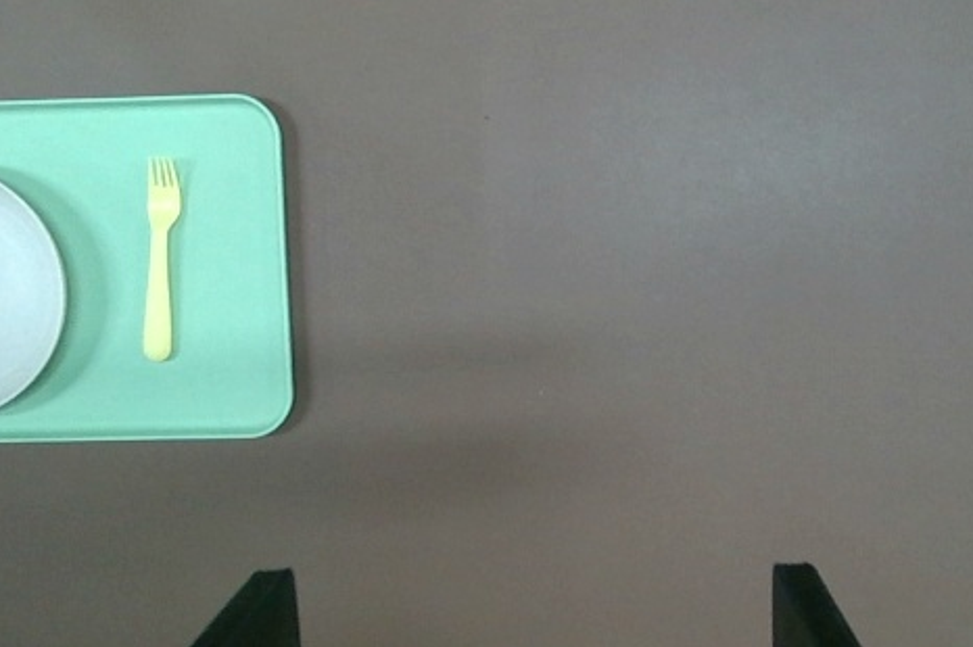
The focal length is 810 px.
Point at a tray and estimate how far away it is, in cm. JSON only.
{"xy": [72, 155], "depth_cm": 62.4}
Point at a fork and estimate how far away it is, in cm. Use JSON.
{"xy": [163, 188], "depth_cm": 62.3}
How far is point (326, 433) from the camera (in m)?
0.637
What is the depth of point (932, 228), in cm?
61.7
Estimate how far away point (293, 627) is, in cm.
14.7
